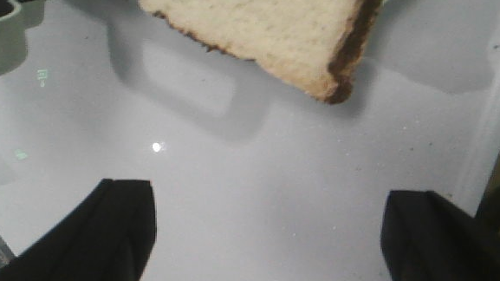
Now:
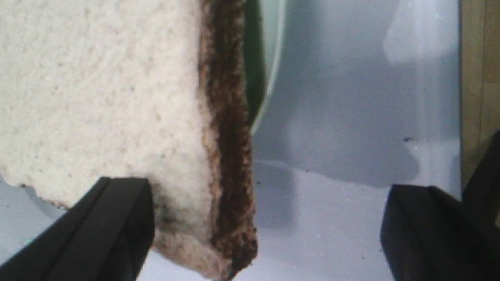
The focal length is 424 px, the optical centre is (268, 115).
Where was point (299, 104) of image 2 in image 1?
[409, 12]
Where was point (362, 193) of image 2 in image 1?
[431, 92]
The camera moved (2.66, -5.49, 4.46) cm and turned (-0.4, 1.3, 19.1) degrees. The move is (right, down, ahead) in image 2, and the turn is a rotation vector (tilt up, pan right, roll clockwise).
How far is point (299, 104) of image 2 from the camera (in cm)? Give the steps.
In image 1: (409, 12)
Lens distortion: small
Corrected for the turn = (409, 12) rotated by (0.4, -1.3, -19.1) degrees = (357, -29)
Parallax in y = -29 - 104 = -133 px
Pixels from centre = -29 - 115 = -144 px
Depth = (focal length · move down - pixels from centre · move ahead) / parallax = (424 · (-5.49) - (-144) · 4.46) / (-133) = (-2327.76 - (-642.24)) / (-133) = -1685.52 / (-133) = 12.7 cm
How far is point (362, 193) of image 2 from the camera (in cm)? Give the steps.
In image 1: (431, 92)
Lens distortion: small
Corrected for the turn = (431, 92) rotated by (0.4, -1.3, -19.1) degrees = (404, 39)
Parallax in y = 39 - 193 = -154 px
Pixels from centre = 39 - 115 = -76 px
Depth = (focal length · move down - pixels from centre · move ahead) / parallax = (424 · (-5.49) - (-76) · 4.46) / (-154) = (-2327.76 - (-338.96)) / (-154) = -1988.8 / (-154) = 12.9 cm
